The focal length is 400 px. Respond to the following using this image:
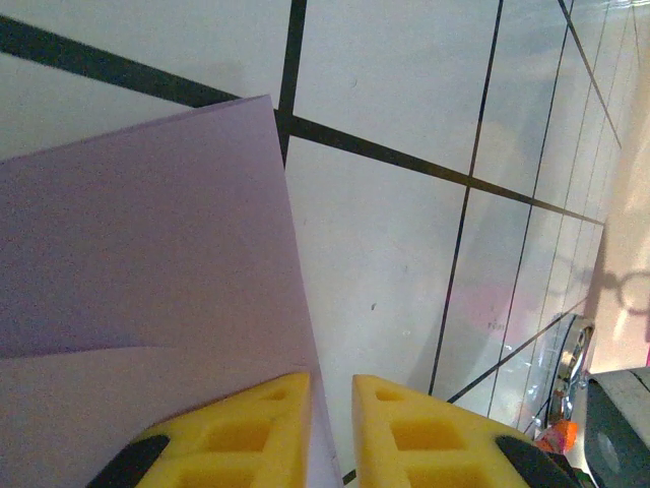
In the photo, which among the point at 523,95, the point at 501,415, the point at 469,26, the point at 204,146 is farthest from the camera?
the point at 501,415

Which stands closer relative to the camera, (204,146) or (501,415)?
(204,146)

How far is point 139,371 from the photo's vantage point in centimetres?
6.6

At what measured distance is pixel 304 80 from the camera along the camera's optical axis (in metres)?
0.082

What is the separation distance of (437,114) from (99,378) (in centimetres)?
11.5

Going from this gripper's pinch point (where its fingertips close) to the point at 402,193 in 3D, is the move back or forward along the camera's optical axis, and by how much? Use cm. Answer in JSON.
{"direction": "forward", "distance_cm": 2.6}

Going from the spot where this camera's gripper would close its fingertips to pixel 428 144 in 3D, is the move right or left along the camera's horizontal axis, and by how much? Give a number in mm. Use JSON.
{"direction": "right", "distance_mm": 32}

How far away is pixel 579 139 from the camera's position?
305mm

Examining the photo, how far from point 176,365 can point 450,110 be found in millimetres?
114

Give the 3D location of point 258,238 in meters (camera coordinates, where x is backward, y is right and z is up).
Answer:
(-0.081, -0.013, 0.002)

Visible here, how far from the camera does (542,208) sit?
0.256 metres

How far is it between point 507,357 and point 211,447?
24.1 centimetres

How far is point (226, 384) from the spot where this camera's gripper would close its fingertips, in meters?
0.025

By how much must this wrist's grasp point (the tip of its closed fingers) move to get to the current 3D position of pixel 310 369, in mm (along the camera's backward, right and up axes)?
(-8, -5, 3)

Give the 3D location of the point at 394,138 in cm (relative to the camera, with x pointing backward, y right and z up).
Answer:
(-11.1, 2.0, 3.0)

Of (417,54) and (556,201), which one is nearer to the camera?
(417,54)

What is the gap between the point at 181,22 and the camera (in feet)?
0.199

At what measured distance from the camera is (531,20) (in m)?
0.176

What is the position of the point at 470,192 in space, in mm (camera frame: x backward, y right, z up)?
(-159, 59, 21)

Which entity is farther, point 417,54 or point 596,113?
point 596,113

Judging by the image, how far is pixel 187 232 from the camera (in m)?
0.068

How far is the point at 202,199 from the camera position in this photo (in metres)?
0.069

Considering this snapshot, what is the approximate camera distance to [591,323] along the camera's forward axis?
0.482m

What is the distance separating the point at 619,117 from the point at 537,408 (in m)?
0.332

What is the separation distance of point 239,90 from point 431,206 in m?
0.084

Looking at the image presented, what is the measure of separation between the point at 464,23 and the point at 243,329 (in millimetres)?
119

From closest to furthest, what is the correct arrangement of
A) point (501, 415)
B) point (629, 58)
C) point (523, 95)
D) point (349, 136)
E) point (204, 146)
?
point (204, 146) < point (349, 136) < point (523, 95) < point (501, 415) < point (629, 58)
